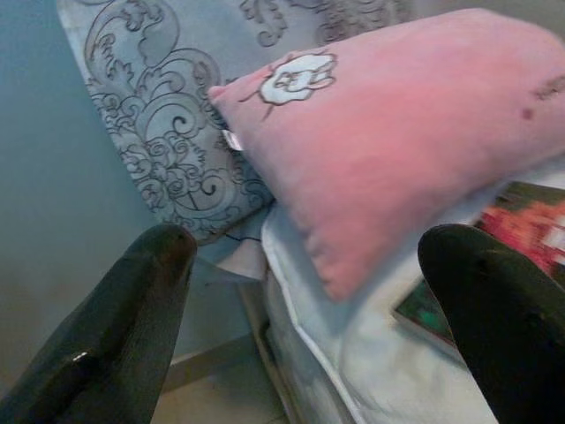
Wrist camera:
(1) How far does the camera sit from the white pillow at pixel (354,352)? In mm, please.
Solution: 299mm
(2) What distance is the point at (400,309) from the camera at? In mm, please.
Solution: 293mm
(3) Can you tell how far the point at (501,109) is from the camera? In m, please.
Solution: 0.357m
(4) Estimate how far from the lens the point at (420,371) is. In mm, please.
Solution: 254mm
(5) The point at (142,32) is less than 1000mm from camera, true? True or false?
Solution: true
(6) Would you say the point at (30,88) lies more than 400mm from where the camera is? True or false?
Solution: true
